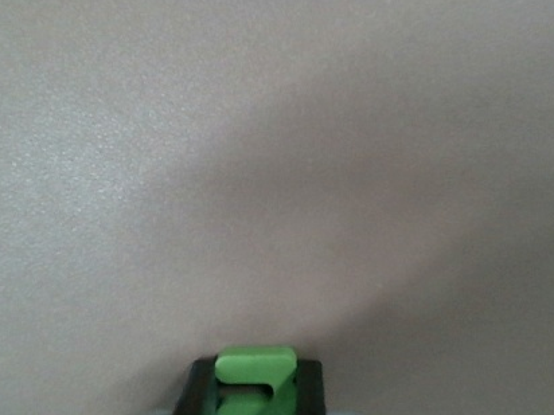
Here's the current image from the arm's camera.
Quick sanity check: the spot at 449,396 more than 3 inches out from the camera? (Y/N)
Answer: Y
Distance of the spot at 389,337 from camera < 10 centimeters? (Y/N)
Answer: N
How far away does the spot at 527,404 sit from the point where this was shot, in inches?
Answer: 6.3 inches or so.
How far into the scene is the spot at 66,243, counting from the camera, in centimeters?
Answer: Estimated at 15.8 centimeters.
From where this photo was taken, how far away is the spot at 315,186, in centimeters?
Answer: Its depth is about 15.5 centimeters.
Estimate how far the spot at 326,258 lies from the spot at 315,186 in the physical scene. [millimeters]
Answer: Looks like 22 millimeters.
